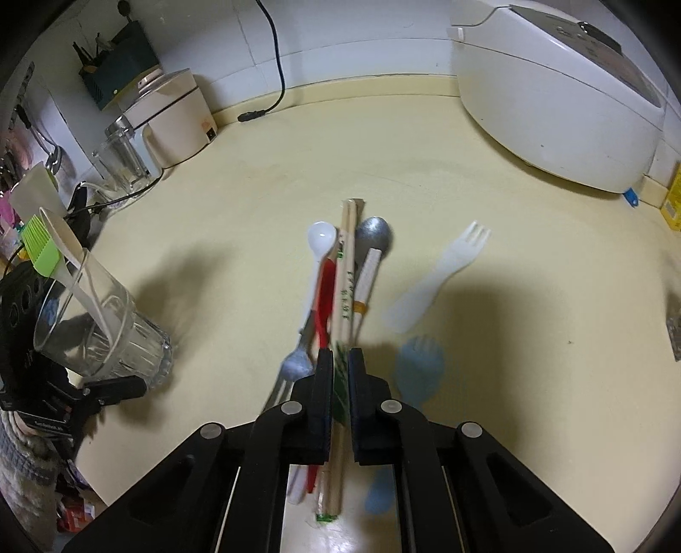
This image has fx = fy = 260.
Q1. The white spoon at pixel (321,236) and the metal spoon at pixel (373,238): distance in inches?
A1. About 1.6 inches

Q2. distance the red-handled utensil at pixel (326,294) and the point at (224,487)
I need it in inches.
A2. About 4.9 inches

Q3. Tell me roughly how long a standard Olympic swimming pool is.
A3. A standard Olympic swimming pool is 50 metres long.

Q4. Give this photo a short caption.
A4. Assorted utensils below a robot gripper

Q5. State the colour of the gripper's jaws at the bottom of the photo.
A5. The gripper's jaws are black.

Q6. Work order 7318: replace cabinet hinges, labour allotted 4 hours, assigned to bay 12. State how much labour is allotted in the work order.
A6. The work order allots 4 hours of labour.

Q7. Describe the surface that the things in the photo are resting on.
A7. They are resting on a smooth, cream-coloured counter.

Q8. Which one's further back, the beige appliance at pixel (170,119) or the paper-wrapped chopsticks at pixel (347,272)?
A8. The beige appliance

